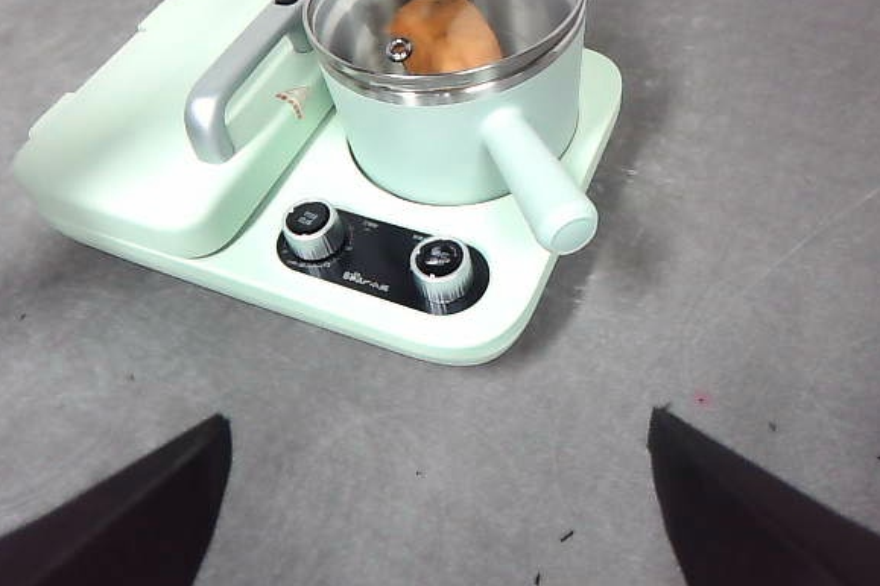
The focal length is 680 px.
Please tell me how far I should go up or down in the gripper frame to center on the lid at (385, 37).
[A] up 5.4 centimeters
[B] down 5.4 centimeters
[A]
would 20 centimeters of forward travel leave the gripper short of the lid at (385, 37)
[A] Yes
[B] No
[A]
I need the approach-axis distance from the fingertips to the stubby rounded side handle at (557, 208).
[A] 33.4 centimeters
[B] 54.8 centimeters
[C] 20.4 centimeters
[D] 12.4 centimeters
[C]
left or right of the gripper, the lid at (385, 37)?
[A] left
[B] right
[A]
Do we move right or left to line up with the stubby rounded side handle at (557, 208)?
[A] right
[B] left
[A]
